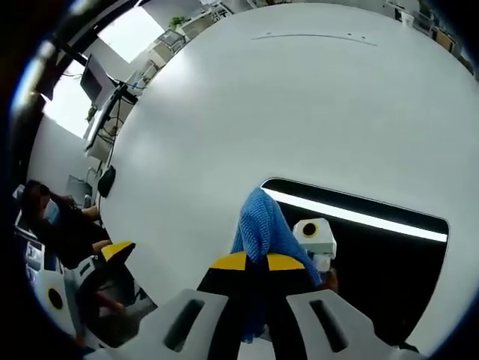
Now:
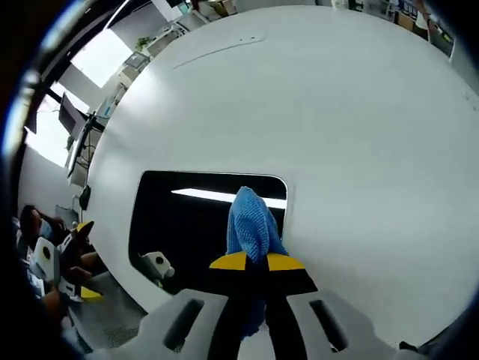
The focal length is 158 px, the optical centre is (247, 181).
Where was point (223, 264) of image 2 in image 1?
on the gripper
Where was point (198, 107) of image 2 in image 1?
[355, 107]
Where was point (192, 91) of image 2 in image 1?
[328, 78]
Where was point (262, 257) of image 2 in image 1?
on the gripper
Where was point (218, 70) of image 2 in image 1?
[351, 65]
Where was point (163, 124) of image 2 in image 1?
[294, 109]
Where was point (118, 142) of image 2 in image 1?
[175, 115]
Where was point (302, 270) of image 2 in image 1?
on the gripper
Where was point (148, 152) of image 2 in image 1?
[272, 147]
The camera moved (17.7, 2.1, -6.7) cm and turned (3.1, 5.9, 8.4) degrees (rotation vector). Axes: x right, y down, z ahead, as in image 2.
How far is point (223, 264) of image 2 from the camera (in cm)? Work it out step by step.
In image 1: it moves with the camera, so can't triangulate
Estimated depth ≈ 8.2 cm
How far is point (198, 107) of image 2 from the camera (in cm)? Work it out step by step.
In image 1: (355, 107)
Lens distortion: too large to triangulate
Estimated depth ≈ 22.2 cm
